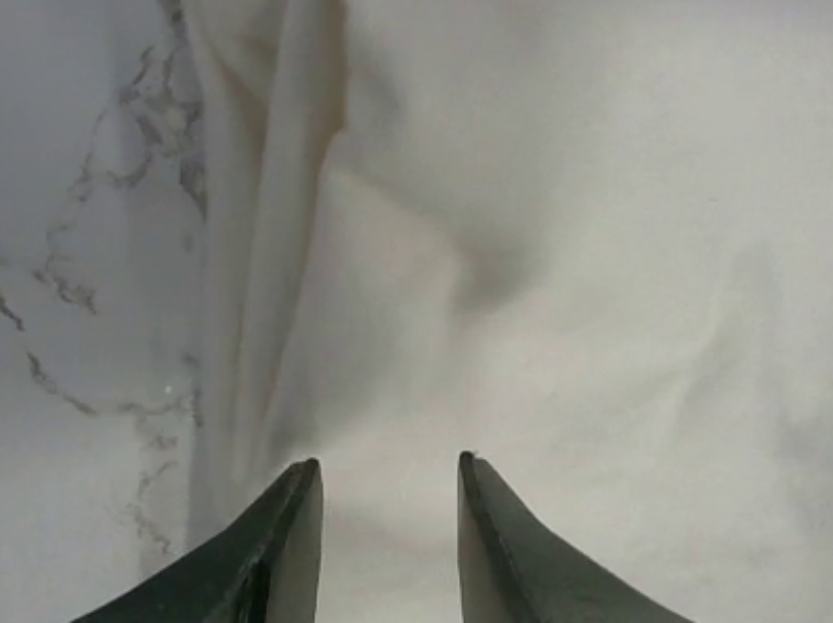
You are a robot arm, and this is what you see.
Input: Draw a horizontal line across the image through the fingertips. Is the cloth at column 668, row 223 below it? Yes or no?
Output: No.
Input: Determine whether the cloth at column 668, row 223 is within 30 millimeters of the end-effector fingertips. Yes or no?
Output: No.
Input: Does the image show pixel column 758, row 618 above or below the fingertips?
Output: Below.
